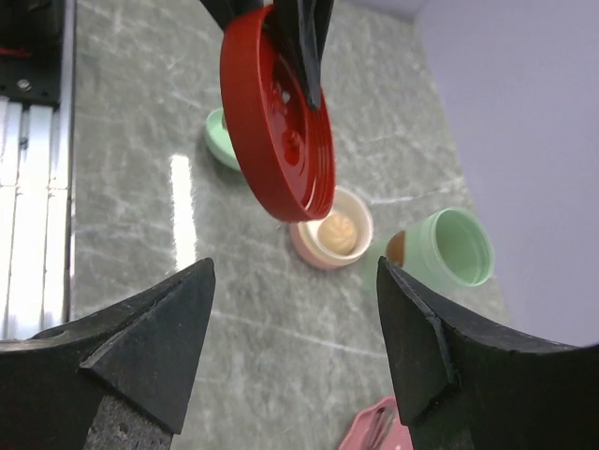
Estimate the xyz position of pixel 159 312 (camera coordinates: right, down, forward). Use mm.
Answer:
(-39, 24, 96)

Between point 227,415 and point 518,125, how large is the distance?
27.15 inches

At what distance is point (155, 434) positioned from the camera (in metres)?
0.095

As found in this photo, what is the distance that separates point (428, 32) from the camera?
877mm

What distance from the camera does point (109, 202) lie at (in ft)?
1.445

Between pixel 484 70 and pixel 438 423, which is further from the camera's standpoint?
pixel 484 70

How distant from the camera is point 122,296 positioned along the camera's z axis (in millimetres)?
413

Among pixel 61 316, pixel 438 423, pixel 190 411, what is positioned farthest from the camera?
pixel 190 411

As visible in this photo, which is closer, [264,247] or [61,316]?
[61,316]

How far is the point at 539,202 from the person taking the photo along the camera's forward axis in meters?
0.652

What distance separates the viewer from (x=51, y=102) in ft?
1.454

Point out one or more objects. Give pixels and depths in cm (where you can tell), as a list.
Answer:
- lunch box (332,230): 52.1 cm
- green lid (225,141)
- tall green cup (449,248): 53.9 cm

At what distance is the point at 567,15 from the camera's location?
0.614 metres

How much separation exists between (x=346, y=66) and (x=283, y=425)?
632 millimetres

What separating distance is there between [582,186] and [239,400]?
615 millimetres

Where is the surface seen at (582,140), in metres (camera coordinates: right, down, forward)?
(0.450, -0.135, 0.593)

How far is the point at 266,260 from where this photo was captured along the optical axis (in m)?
0.508

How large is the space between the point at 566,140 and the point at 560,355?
0.721 meters
